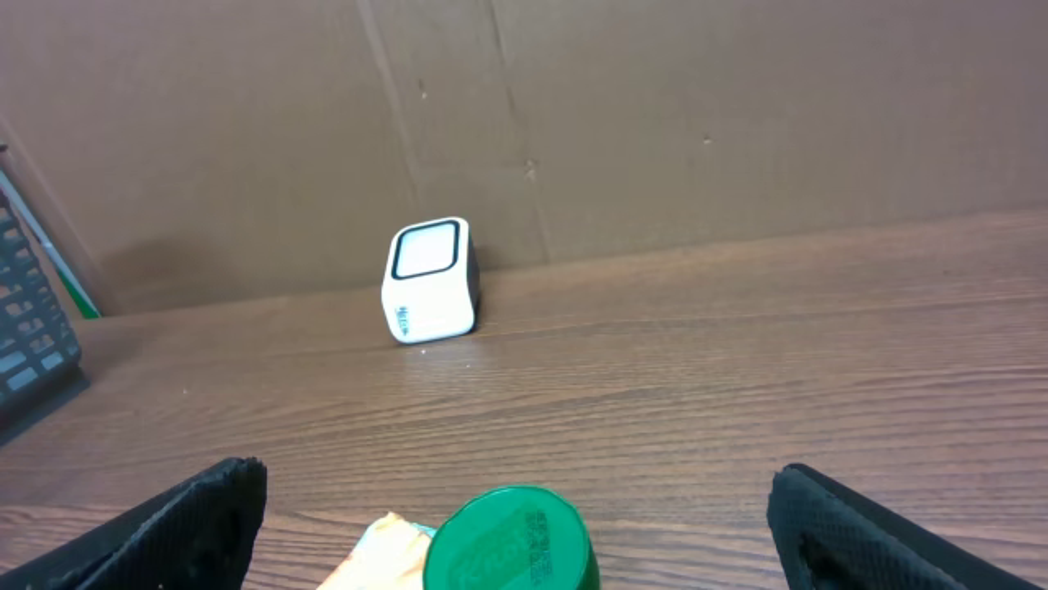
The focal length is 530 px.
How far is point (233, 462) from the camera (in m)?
0.09
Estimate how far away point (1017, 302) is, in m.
0.39
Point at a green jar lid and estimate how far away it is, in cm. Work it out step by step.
Location: (511, 543)
Endpoints: (434, 538), (588, 538)
Size in pixels = 588 − 434 = 154 px
True size ≈ 6.2 cm
Distance = focal length × true size / size in pixels = 530 × 6.2 / 154 = 21.3 cm
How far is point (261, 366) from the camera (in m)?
0.58
